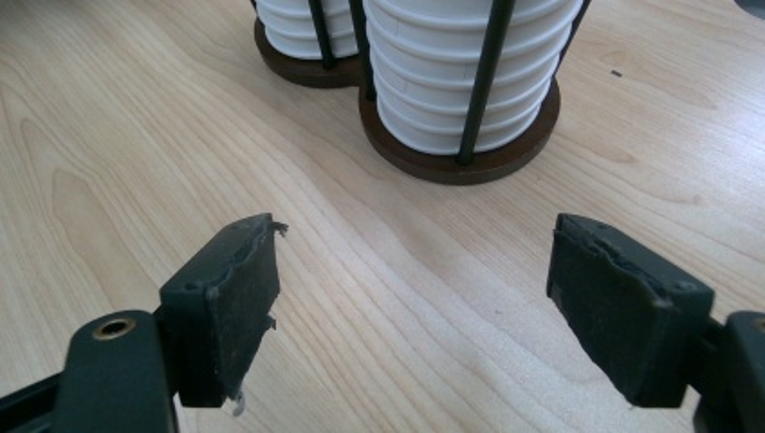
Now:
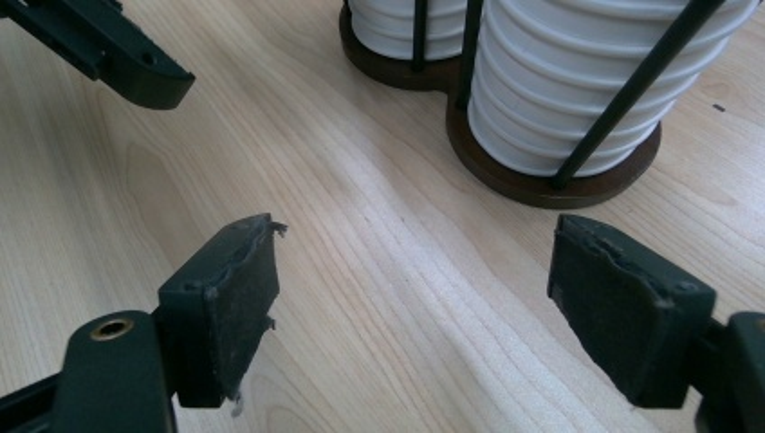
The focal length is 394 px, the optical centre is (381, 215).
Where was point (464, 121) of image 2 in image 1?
[374, 111]
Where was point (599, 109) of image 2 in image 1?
[471, 81]
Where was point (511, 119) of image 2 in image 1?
[405, 103]
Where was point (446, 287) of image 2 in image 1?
[366, 272]
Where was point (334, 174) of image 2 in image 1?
[256, 176]
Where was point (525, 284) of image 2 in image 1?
[441, 259]
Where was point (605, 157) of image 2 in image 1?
[501, 129]
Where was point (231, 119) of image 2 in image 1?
[156, 136]
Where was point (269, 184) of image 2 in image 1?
[194, 194]
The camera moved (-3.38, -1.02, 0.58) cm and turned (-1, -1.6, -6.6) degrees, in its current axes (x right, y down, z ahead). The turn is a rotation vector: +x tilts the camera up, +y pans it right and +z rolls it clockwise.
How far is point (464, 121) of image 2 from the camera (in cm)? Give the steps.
In image 1: (374, 111)
Lens distortion: small
With the camera's turn undone = (374, 111) rotated by (1, 1.6, 6.6) degrees = (397, 104)
Parallax in x = 397 - 464 = -67 px
Pixels from centre = 397 - 381 = 16 px
Depth = (focal length × move right - pixels from centre × move ahead) / parallax = (394 × (-3.38) - 16 × 0.58) / (-67) = (-1331.72 - 9.28) / (-67) = -1341 / (-67) = 20.0 cm
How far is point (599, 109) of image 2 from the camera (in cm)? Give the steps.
In image 1: (471, 81)
Lens distortion: small
With the camera's turn undone = (471, 81) rotated by (1, 1.6, 6.6) degrees = (499, 84)
Parallax in x = 499 - 599 = -100 px
Pixels from centre = 499 - 381 = 118 px
Depth = (focal length × move right - pixels from centre × move ahead) / parallax = (394 × (-3.38) - 118 × 0.58) / (-100) = (-1331.72 - 68.44) / (-100) = -1400.16 / (-100) = 14.0 cm
